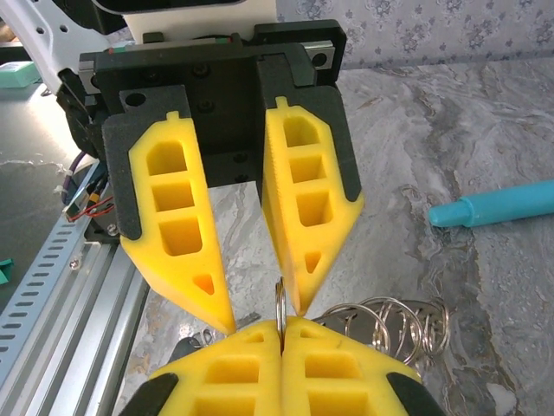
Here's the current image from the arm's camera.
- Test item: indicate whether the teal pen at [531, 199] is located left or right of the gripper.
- right
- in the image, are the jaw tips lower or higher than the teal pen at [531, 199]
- lower
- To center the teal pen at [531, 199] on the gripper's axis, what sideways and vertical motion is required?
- right: 9.8 inches and down: 2.4 inches
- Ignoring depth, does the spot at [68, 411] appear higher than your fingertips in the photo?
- no
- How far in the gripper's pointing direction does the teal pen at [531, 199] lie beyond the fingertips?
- about 9.1 inches
